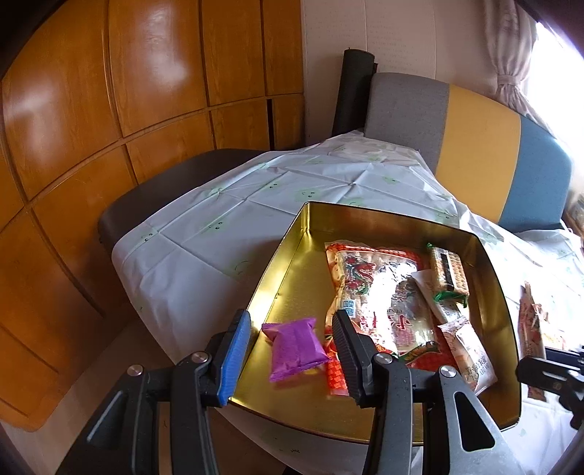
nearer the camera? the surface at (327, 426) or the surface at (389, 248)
surface at (327, 426)

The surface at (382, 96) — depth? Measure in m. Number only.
0.787

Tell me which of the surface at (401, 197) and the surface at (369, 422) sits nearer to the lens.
surface at (369, 422)

